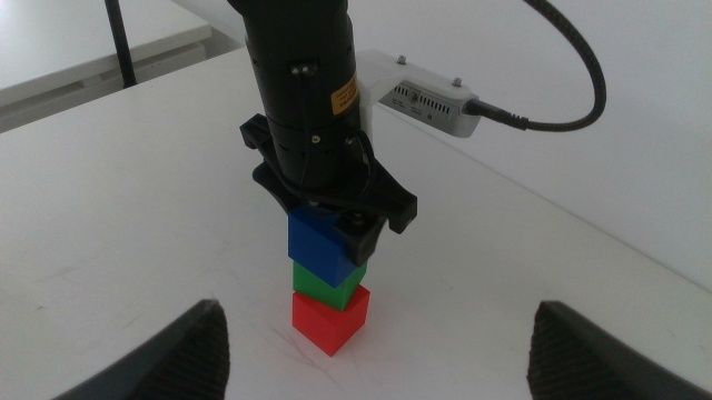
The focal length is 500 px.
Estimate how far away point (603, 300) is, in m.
0.545
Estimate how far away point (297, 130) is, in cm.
27.4
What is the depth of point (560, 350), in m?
0.104
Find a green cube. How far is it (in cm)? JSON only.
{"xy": [335, 296], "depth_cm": 42.0}
